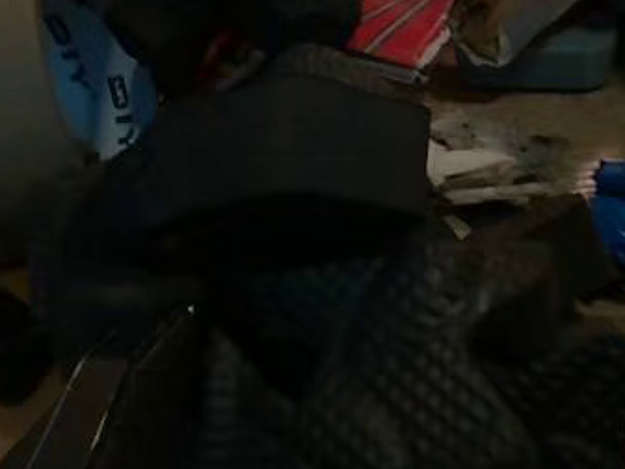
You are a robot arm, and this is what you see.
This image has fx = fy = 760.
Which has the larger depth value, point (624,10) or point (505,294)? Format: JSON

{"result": "point (624,10)"}

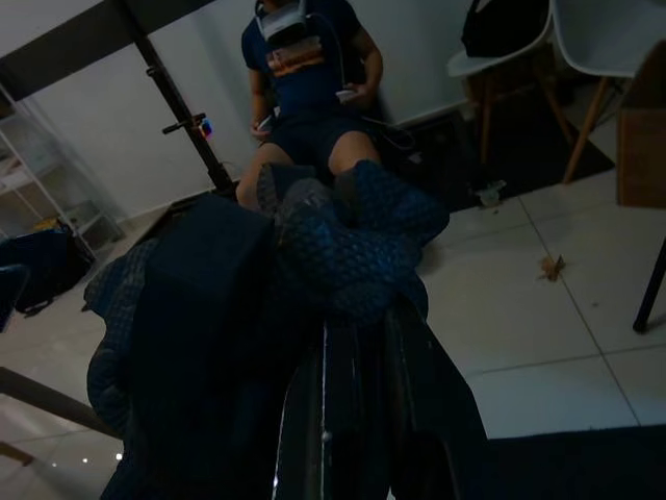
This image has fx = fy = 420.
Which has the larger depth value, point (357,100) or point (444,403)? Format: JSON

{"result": "point (357,100)"}

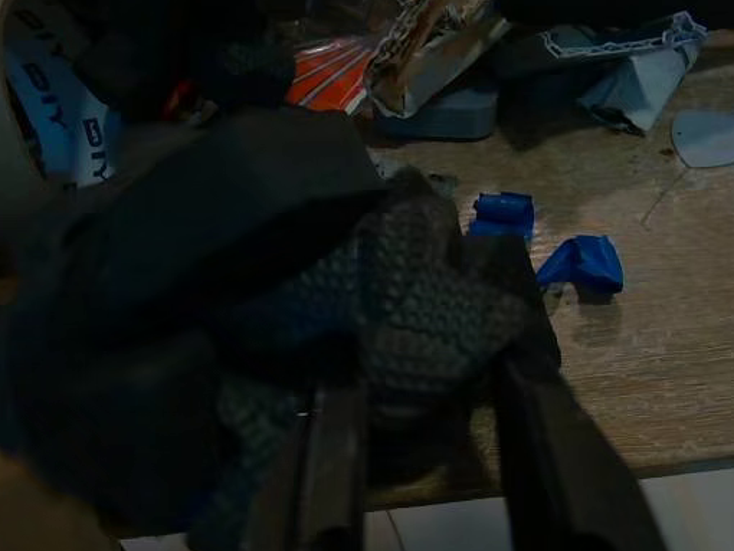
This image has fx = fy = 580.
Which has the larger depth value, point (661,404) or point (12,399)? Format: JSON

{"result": "point (661,404)"}

